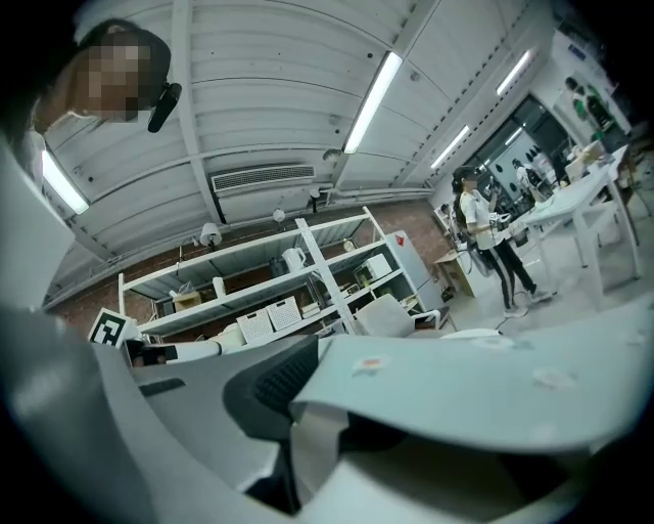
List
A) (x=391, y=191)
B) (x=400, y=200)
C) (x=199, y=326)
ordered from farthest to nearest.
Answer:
(x=400, y=200)
(x=391, y=191)
(x=199, y=326)

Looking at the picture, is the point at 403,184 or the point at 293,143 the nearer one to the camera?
the point at 293,143

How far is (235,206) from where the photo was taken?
1706mm

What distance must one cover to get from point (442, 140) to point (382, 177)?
1695 millimetres

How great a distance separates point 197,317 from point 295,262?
112.2cm

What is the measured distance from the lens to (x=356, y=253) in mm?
1690

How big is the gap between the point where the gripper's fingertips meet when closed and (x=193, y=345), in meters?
0.184

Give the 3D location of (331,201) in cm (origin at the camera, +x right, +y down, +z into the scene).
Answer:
(8.8, -97.7, 249.1)

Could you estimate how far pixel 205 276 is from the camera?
4.770ft

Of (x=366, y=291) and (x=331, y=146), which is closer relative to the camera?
(x=366, y=291)

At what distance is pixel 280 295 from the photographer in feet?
6.038

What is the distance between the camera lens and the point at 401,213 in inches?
135.38

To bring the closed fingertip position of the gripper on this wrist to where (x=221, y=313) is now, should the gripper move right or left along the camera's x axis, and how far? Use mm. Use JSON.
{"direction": "left", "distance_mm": 1162}

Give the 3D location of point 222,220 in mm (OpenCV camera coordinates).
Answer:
(-1507, -560, 1949)

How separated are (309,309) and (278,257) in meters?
0.958

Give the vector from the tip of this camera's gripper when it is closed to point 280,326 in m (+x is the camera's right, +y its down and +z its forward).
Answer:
(-0.358, 0.487, 1.035)

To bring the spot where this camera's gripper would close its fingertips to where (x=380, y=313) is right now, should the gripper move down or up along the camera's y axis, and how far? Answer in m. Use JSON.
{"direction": "down", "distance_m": 0.446}

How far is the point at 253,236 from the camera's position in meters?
2.083

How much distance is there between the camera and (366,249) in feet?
5.780

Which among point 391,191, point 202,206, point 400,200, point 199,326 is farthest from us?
point 400,200

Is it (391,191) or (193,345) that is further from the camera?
(391,191)

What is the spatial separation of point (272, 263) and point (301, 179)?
126.4cm

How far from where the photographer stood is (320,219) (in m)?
2.607

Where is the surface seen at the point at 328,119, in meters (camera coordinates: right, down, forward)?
(0.027, -1.712, 1.500)

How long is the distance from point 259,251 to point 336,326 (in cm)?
110.3

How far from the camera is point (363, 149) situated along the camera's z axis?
7.144 feet

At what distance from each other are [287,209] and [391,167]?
2430 mm
